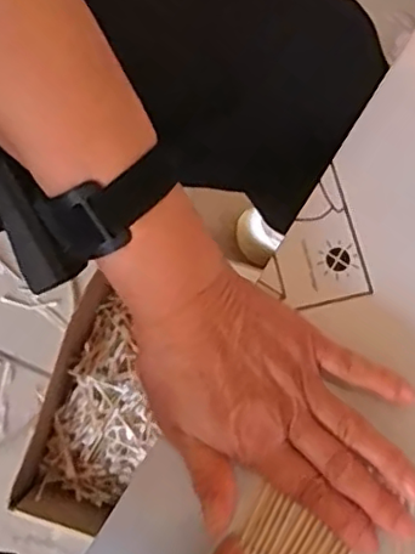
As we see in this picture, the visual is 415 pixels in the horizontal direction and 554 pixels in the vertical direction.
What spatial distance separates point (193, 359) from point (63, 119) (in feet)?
0.431

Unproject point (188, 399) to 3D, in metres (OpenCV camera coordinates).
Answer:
(-0.009, 0.059, 0.346)

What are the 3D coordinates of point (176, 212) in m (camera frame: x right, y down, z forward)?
(-0.015, -0.032, 0.335)

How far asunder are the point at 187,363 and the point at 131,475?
45.9cm

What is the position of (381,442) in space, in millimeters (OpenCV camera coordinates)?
(89, 83, 354)

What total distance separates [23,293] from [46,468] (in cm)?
20.9

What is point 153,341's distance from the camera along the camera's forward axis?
345mm

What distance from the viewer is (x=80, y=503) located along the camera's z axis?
0.775m

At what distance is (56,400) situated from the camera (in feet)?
2.649

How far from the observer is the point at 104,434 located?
0.777 m

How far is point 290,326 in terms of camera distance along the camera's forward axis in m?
0.367

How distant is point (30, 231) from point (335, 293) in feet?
0.562

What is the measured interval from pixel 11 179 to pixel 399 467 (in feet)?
0.796

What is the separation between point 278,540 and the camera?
0.362m

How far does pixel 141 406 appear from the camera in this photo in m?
0.780

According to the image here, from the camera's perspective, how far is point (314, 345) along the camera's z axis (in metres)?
0.366

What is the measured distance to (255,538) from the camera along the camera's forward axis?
0.360 meters
